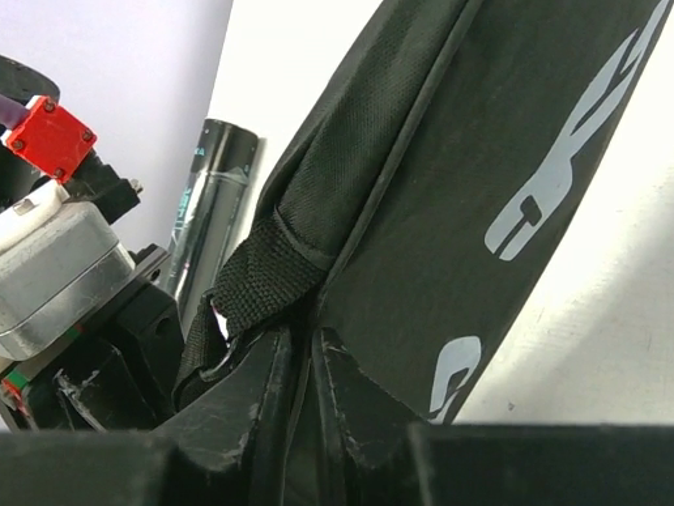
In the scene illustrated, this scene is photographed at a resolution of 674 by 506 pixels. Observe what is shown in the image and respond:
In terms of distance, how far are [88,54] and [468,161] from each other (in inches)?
26.99

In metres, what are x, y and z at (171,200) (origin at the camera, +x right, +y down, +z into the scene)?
(-0.235, -0.074, 0.798)

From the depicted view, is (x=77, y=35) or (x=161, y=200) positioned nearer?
(x=77, y=35)

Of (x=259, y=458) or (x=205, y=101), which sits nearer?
(x=259, y=458)

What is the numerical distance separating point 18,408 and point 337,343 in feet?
0.424

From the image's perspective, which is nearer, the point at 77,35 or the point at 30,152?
the point at 30,152

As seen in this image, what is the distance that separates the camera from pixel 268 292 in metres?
0.130

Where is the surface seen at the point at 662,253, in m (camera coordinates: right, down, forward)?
(0.186, 0.000, 0.331)

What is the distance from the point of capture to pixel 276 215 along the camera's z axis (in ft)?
0.436

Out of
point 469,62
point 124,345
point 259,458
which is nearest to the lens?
point 259,458

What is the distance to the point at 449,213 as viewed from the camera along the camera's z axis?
160 millimetres

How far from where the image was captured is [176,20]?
77.2 centimetres

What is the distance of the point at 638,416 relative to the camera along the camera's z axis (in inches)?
12.55

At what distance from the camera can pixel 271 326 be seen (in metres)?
0.134

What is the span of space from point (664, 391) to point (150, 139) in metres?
0.668

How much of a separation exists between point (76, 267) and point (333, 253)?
7.4 cm

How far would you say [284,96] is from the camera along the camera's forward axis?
0.660 metres

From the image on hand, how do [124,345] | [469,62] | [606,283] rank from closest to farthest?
[469,62] < [124,345] < [606,283]

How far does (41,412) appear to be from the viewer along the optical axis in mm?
185

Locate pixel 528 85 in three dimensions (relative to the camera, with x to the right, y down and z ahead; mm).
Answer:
(52, -45, 157)

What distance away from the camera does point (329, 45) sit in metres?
0.616

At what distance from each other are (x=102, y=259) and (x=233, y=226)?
50.3cm

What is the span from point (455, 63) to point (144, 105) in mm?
702
